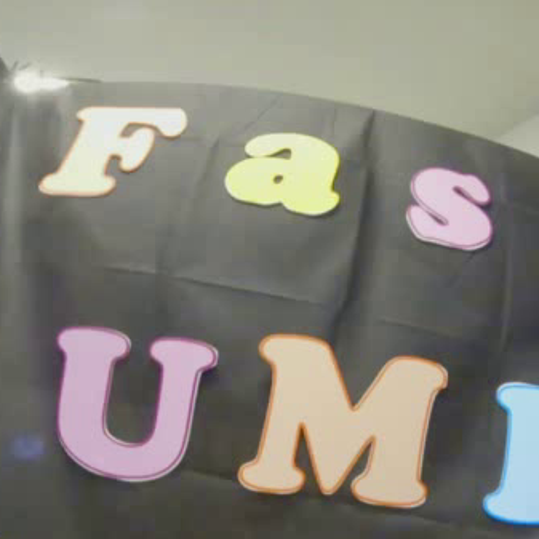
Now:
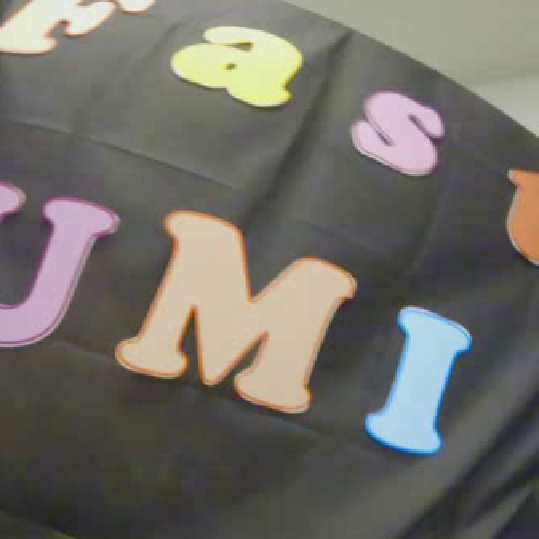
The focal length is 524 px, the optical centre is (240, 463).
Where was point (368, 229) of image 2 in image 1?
[447, 315]
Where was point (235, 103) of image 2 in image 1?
[293, 216]
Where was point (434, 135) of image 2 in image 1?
[482, 202]
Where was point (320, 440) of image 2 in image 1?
[442, 528]
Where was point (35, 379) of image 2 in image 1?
[170, 507]
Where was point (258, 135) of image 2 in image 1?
[322, 244]
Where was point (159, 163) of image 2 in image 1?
[241, 291]
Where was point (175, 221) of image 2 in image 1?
[268, 346]
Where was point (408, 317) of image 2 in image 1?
[506, 394]
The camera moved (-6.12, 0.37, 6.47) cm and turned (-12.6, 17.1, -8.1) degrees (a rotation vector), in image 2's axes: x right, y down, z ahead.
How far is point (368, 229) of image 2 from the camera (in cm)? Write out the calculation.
In image 1: (447, 315)
Lens distortion: too large to triangulate
Estimated depth ≈ 91.2 cm
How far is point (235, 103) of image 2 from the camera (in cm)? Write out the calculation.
In image 1: (293, 216)
Lens distortion: too large to triangulate
Estimated depth ≈ 78.9 cm
